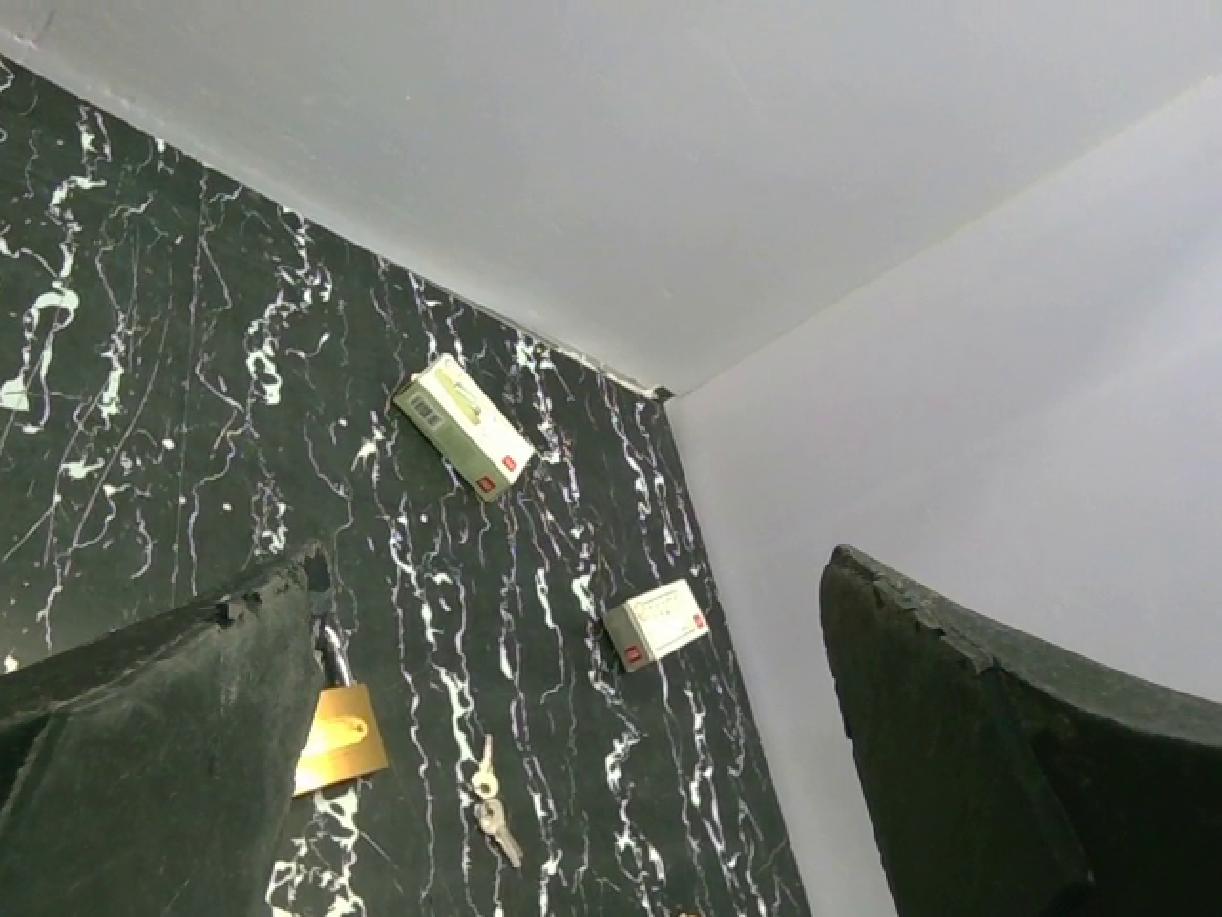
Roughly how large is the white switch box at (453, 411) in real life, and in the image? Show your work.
True span ≈ 11.1 cm
Endpoints: (419, 374), (514, 478)
Apparent span = √((514 − 419)² + (478 − 374)²) = 141 px
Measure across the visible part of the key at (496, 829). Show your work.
True span ≈ 4.4 cm
Endpoints: (484, 800), (512, 865)
Apparent span = √((512 − 484)² + (865 − 800)²) = 71 px
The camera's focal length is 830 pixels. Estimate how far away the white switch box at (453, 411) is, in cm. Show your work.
Depth = focal length × true span ÷ apparent span = 830 × 11.1 ÷ 141 = 65.3 cm
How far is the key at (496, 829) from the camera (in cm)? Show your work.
Depth = focal length × true span ÷ apparent span = 830 × 4.4 ÷ 71 = 51.4 cm
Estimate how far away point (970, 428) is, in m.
0.807
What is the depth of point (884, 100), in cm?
72.6
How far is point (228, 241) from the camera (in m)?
0.595
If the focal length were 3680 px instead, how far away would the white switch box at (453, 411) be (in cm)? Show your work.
Depth = focal length × true span ÷ apparent span = 3680 × 11.1 ÷ 141 = 289.7 cm
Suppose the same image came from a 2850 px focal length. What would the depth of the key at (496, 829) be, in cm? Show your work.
Depth = focal length × true span ÷ apparent span = 2850 × 4.4 ÷ 71 = 176.6 cm
